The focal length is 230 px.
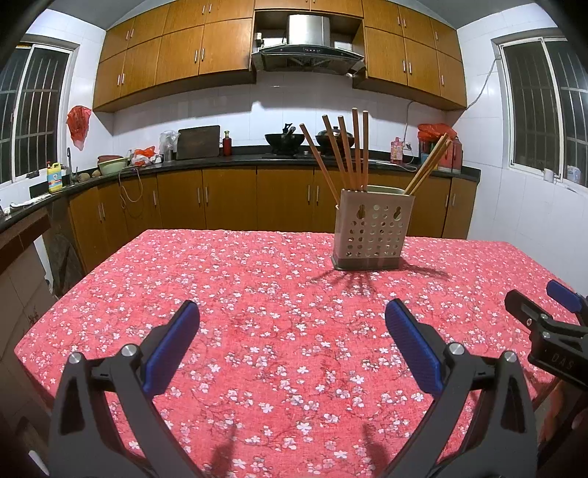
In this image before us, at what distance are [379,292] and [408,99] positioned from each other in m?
2.31

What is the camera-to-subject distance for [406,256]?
1.490ft

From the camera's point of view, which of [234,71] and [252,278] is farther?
[234,71]

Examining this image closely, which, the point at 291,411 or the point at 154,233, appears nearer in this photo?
the point at 291,411

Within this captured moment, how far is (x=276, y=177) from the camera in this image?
57.44 inches

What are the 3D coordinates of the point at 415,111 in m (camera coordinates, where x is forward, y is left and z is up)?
(1.799, -1.254, 1.322)

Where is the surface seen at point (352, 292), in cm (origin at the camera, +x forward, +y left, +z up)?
(33.2, -9.1, -8.1)

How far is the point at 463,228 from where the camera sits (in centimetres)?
167.7

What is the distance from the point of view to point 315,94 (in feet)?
5.72

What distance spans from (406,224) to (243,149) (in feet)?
6.01

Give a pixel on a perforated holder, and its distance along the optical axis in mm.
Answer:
[371,229], 369 mm

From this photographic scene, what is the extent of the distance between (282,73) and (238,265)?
200.0 centimetres

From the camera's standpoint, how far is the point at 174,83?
1369 mm

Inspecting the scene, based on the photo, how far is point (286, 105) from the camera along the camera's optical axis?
69.83 inches

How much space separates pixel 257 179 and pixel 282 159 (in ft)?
0.70

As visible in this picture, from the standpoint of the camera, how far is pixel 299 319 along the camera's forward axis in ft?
0.91

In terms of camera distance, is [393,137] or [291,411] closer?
[291,411]

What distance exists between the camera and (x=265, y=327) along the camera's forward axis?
0.859 feet
